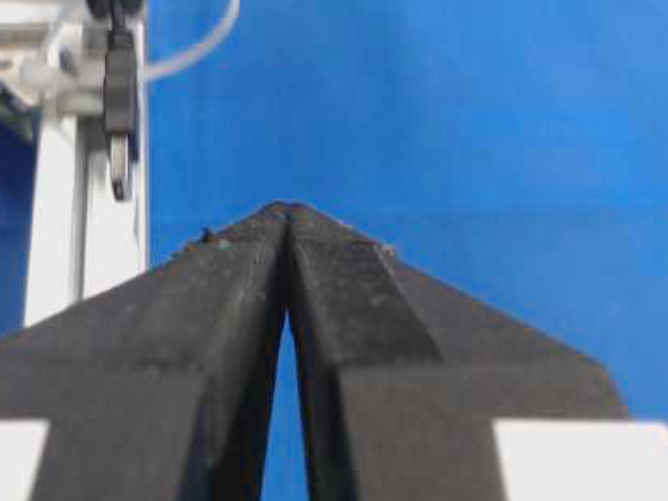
What's the camera's distance to the point at column 118, row 110 in cm? -> 24.0 cm.
Depth reading at point column 542, row 154 in cm? -> 33.0 cm.
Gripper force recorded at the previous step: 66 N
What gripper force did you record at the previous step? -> The gripper force recorded at the previous step was 66 N.
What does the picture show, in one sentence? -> It shows my dark gripper fingers over a blue surface, with a pale frame-like structure and a whitish cable or tube at the upper left.
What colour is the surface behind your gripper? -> Bright blue
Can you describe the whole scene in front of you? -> My two dark gripper fingers come together in the middle of the view, over a plain blue surface. At the upper left there is a pale, rail-like structure with a slim black piece with a light tip and a whitish cable or tube beside it. The rest of the blue surface looks empty.
